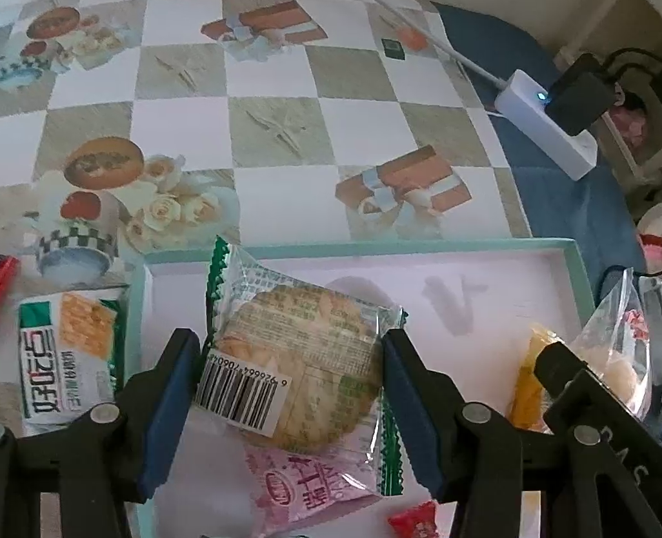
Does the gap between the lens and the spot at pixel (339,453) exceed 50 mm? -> Yes
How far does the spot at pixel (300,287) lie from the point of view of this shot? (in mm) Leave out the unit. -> 119
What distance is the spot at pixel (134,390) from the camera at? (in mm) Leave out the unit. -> 80
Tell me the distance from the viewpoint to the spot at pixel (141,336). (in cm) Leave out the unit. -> 17.9
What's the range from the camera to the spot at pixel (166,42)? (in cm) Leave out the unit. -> 25.5
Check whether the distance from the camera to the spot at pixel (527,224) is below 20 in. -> Yes
